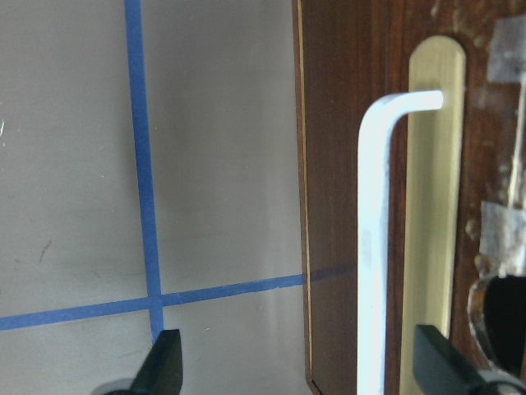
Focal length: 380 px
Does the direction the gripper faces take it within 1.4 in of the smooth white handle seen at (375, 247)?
No

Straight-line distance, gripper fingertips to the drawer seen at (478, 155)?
4 in

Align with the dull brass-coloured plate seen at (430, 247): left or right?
Right

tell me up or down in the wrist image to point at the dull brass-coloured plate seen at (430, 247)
Up

